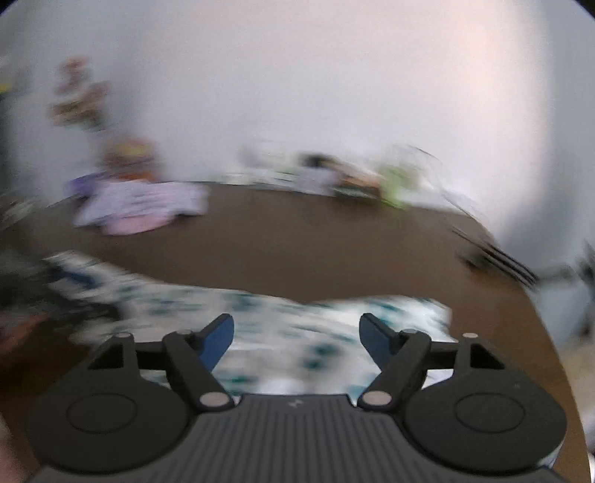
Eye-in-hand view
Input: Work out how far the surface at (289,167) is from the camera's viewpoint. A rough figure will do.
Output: 745 mm
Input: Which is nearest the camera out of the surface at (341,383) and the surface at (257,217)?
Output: the surface at (341,383)
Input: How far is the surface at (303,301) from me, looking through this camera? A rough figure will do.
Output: 287 mm
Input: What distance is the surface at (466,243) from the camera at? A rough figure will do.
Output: 418 mm
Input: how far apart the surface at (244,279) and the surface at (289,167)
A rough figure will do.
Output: 502 mm
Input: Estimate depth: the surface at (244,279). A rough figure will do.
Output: 323 mm
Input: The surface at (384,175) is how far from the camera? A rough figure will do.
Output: 631 mm
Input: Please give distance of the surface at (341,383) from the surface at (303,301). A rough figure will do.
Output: 129 mm
